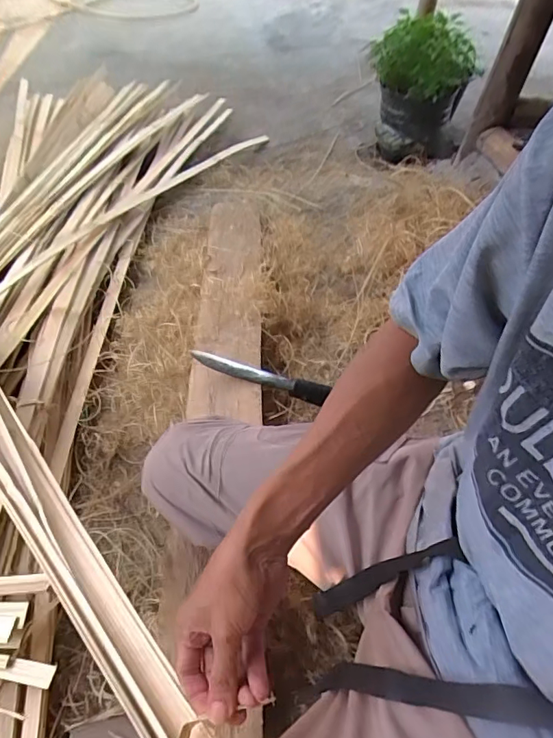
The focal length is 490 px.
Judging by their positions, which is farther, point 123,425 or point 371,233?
point 371,233

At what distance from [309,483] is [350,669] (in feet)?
0.645

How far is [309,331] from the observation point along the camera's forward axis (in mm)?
1023

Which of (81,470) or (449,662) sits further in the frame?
(81,470)

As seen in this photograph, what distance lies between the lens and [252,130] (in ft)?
5.570

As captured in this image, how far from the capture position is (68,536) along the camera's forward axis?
1.710ft

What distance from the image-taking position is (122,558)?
70.2cm

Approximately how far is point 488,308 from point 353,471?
0.173 m

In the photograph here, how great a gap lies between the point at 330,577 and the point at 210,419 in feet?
0.819

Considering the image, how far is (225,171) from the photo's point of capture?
151.9cm

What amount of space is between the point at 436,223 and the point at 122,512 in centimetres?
85.8

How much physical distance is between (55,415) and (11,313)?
9.52 inches

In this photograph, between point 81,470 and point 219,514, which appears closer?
point 219,514

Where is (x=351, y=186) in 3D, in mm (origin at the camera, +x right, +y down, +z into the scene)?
(220, -538, 1444)

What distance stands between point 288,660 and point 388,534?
0.847ft

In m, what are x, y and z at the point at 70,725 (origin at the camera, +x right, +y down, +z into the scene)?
(-0.247, 0.427, 0.583)

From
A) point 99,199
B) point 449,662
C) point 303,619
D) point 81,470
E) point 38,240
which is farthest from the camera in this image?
point 99,199

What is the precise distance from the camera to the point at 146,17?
1.852m

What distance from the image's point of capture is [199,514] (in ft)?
1.886

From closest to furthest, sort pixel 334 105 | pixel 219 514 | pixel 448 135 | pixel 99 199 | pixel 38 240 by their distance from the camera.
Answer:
pixel 219 514 < pixel 38 240 < pixel 99 199 < pixel 448 135 < pixel 334 105

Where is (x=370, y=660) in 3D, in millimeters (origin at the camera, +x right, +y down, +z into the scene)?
(88, 274, 457)

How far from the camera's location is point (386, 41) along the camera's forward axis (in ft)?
4.609

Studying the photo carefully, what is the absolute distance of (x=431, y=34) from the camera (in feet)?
4.505
